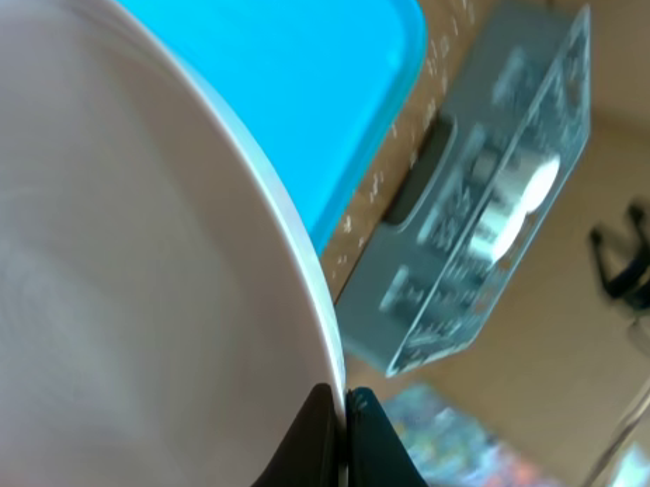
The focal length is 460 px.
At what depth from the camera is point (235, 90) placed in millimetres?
308

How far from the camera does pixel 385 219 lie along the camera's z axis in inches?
22.74

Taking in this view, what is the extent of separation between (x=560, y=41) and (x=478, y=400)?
82.7 cm

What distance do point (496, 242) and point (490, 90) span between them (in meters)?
0.301

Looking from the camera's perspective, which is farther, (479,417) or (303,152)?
(479,417)

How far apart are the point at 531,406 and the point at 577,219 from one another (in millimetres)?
429

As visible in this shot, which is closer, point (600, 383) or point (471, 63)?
point (471, 63)

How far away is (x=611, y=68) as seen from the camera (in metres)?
0.752

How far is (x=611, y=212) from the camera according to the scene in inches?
36.64

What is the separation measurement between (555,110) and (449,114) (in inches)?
8.24

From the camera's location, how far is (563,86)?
0.598 meters

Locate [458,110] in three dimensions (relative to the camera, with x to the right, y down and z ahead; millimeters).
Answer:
(162, -162, 547)

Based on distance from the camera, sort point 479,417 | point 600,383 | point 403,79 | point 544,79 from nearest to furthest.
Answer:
point 403,79
point 544,79
point 600,383
point 479,417

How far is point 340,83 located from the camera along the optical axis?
38.6cm

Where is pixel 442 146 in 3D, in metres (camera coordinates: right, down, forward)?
(0.145, -0.118, 0.552)

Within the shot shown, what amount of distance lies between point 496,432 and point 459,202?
2.416ft

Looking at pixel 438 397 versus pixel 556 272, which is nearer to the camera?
pixel 556 272

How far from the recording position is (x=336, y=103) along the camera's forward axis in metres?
0.396

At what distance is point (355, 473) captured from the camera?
6.0 cm

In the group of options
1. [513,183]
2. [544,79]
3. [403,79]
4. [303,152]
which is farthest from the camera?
[513,183]

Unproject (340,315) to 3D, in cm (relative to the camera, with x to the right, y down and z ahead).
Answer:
(2.1, 9.3, 59.6)

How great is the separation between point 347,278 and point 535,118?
33.9 centimetres

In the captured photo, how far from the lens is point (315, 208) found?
450 millimetres
